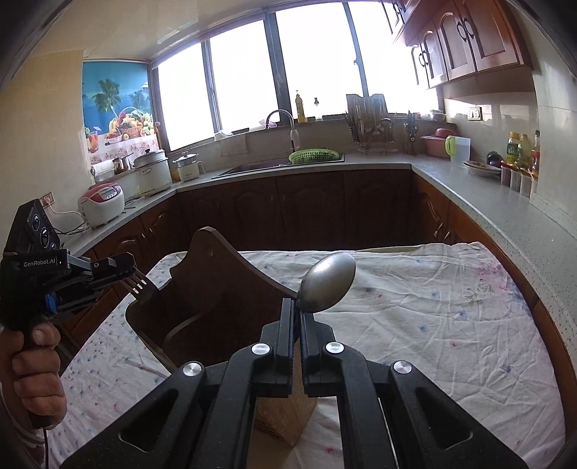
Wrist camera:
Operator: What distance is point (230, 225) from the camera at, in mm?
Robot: 1341 millimetres
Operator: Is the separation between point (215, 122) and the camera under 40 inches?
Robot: nope
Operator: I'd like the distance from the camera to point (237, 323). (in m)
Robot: 0.149 metres
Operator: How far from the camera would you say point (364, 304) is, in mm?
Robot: 297 millimetres
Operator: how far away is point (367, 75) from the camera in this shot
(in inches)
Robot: 49.9 inches
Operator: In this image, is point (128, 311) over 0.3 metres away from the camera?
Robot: nope
